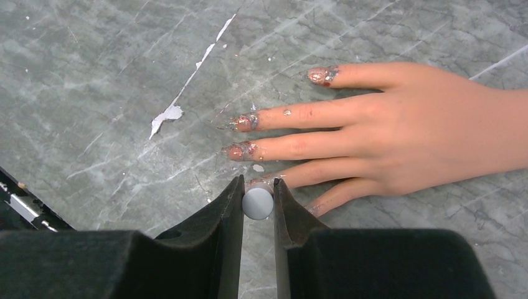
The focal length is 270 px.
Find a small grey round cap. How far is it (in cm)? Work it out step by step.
Position in the image: (257, 199)
Opposite edges: (258, 187), (258, 219)
Size in the image = 219 - 187 = 32 px
True size: about 1.6 cm
Distance from the camera = focal length * true size / size in the image = 270 * 1.6 / 32 = 13.5 cm
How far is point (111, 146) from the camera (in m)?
0.22
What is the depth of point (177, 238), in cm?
6.8
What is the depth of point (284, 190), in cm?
11.9
